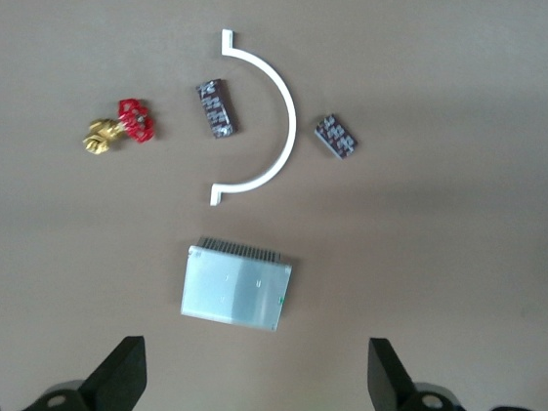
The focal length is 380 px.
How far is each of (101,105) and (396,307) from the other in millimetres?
467

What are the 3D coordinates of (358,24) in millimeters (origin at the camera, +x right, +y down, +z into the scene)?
(94, -200, 420)

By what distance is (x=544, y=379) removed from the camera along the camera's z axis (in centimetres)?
56.3

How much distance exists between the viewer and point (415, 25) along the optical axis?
1.373 ft

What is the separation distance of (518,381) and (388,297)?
0.262m

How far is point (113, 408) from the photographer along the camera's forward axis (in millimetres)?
123

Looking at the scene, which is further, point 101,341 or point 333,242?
point 101,341

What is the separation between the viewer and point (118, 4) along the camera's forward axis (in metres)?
0.420

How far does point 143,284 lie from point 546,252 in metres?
0.553

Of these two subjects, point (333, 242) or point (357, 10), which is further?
point (333, 242)

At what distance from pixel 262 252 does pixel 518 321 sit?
385mm

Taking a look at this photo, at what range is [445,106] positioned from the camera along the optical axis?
0.444 m

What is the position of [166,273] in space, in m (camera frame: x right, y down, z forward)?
(-0.148, 0.095, 0.523)

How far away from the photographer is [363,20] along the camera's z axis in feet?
1.372

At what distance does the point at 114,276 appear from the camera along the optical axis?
52.6 centimetres

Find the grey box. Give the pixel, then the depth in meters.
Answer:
(235, 287), 0.483 meters

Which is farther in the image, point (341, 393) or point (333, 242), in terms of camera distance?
point (341, 393)

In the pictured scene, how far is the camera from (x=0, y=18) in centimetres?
42.8
